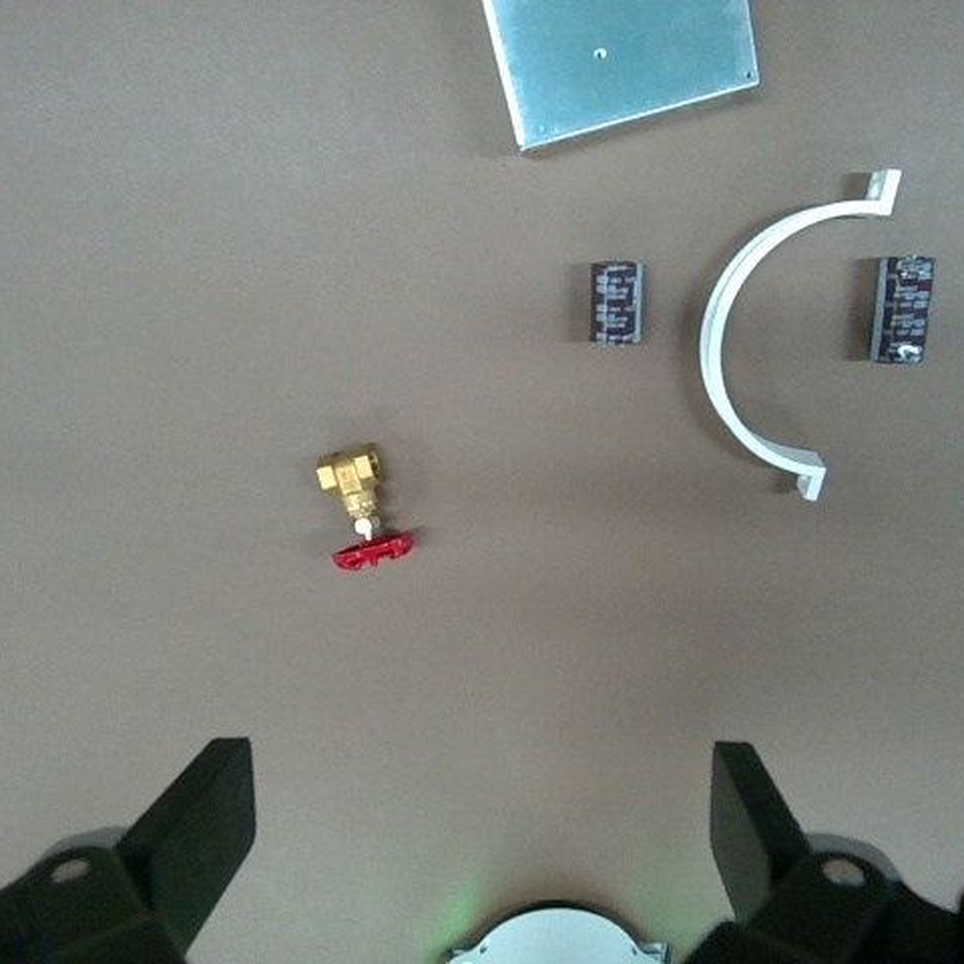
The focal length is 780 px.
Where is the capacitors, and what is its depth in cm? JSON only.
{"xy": [617, 304], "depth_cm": 45.1}
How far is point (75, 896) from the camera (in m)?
0.099
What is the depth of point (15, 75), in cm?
42.3
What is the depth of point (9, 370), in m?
0.476
